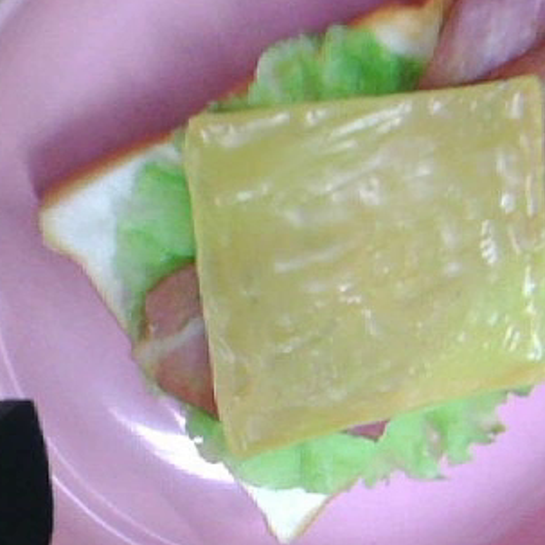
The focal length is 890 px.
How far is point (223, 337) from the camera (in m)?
0.214
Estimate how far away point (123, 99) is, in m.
0.218
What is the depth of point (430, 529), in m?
0.265
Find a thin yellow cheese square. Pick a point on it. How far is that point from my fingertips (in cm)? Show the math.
Where the fingertips would meet: at (400, 456), depth ≈ 12.1 cm
Thin yellow cheese square: at (371, 227), depth ≈ 21.5 cm
Forward = object depth - fingertip depth = 21.5 - 12.1 = 9.4 cm
Right of the fingertips ≈ -0.7 cm
Down from the fingertips ≈ -3.1 cm
Distance = √(forward² + right² + down²) = √(9.4² + (-0.7)² + (-3.1)²) = 9.9 cm
